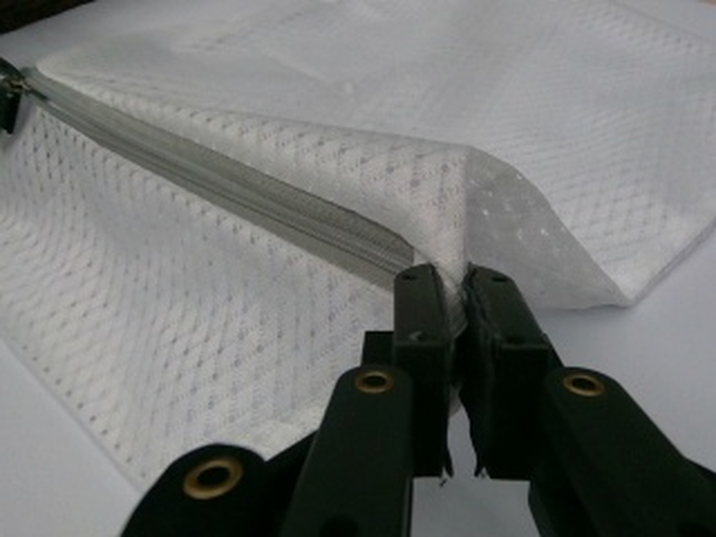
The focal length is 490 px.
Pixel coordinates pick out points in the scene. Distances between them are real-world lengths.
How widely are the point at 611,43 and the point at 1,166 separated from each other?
0.30 meters

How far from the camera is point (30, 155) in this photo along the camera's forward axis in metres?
0.20

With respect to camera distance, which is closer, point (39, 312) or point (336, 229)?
point (336, 229)

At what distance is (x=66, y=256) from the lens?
0.641ft

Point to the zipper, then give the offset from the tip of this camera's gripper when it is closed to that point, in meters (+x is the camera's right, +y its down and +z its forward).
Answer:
[231,184], offset (-0.055, -0.031, 0.034)

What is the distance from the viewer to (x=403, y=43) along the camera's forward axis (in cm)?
27.3

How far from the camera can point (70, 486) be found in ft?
0.47

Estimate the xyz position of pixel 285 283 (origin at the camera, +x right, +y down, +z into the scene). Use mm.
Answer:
(-19, 4, 135)

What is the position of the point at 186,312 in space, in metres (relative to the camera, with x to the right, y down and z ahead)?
(-0.056, 0.014, 0.166)

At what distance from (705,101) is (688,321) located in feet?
0.42

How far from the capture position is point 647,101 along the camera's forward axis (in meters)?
0.22

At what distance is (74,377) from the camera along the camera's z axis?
0.16m

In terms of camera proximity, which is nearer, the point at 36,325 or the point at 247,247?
the point at 247,247

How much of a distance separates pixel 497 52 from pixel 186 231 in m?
0.20

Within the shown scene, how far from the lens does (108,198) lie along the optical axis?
7.24 inches

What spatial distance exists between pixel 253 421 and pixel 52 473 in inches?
2.59

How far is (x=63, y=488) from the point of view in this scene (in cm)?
14.3
